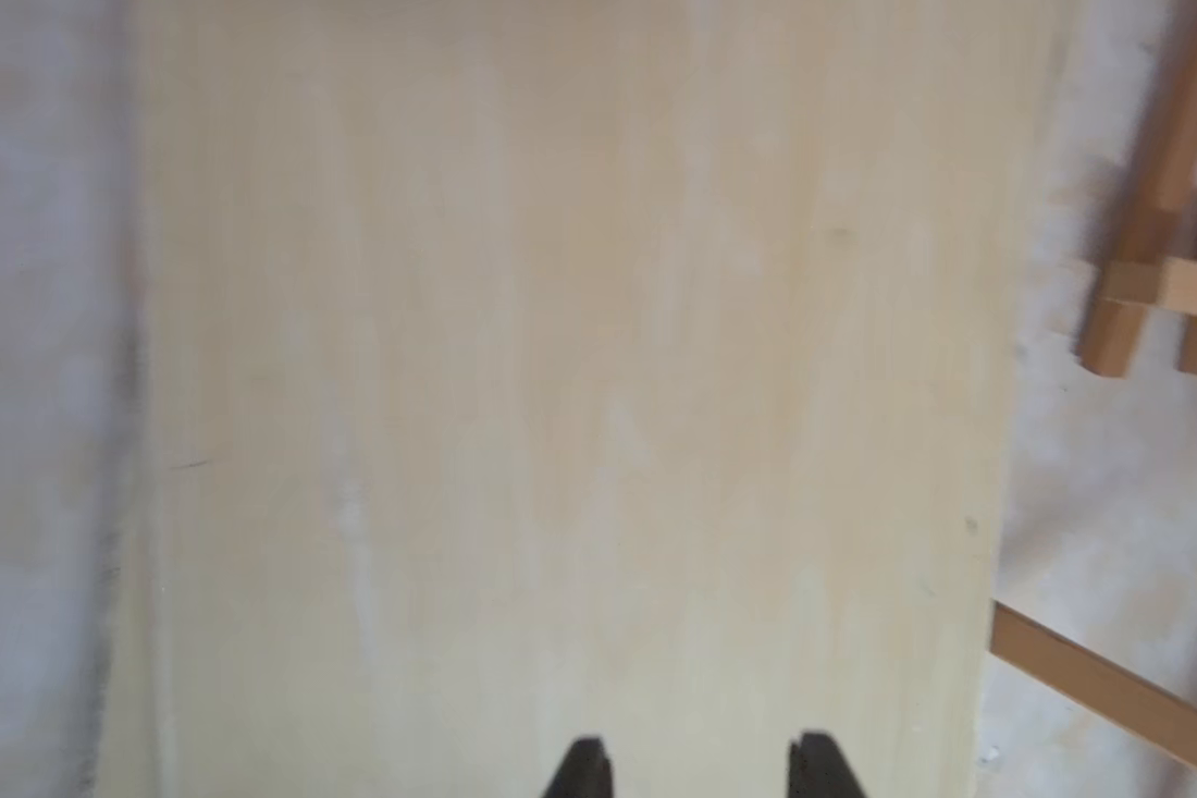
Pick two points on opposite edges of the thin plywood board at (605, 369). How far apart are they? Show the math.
Real size ≈ 30.0 cm
Endpoints: (148, 369), (1011, 369)
Size in the image = 1011 − 148 = 863 px
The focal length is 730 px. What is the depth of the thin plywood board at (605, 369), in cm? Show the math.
Depth = focal length × real size / size in the image = 730 × 30.0 / 863 = 25.4 cm
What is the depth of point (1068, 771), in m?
0.391
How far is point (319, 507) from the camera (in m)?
0.218
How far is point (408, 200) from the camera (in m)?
0.217
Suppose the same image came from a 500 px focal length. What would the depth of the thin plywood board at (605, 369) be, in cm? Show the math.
Depth = focal length × real size / size in the image = 500 × 30.0 / 863 = 17.4 cm
